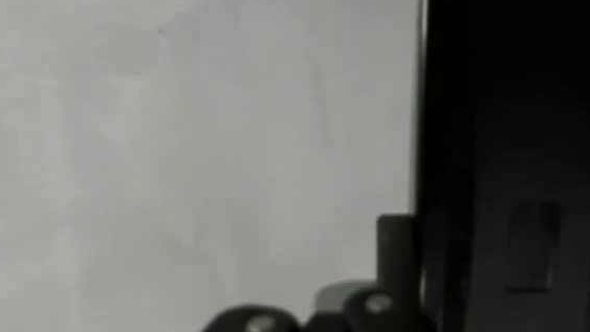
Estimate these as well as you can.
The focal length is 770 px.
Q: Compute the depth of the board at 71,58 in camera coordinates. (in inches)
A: 10 in.
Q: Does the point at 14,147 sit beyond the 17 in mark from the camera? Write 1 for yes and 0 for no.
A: 0
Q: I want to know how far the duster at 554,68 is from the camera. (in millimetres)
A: 133 mm.
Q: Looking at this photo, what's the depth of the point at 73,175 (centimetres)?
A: 26 cm.
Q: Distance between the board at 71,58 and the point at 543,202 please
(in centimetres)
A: 16 cm.
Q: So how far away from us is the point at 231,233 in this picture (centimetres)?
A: 27 cm.
